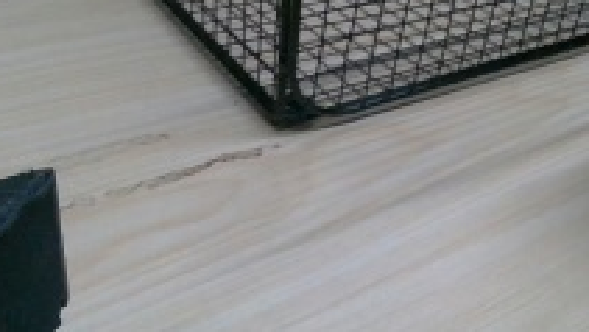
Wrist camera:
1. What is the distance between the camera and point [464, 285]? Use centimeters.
19.1 cm.
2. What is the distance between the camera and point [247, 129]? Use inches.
9.7 in.
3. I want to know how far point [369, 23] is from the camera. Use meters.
0.329 m.
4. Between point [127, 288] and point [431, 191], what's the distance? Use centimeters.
11.4 cm.
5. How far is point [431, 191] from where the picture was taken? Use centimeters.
22.6 cm.
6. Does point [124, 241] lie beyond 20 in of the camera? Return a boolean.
False
